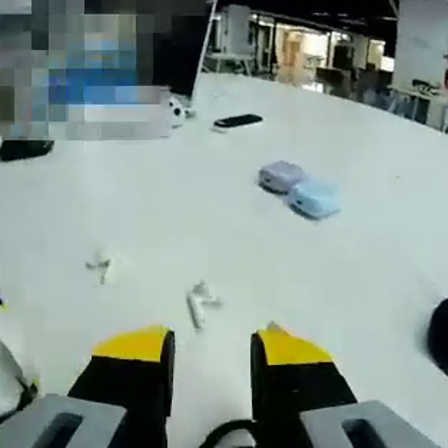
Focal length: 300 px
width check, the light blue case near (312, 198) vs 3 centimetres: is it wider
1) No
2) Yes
2
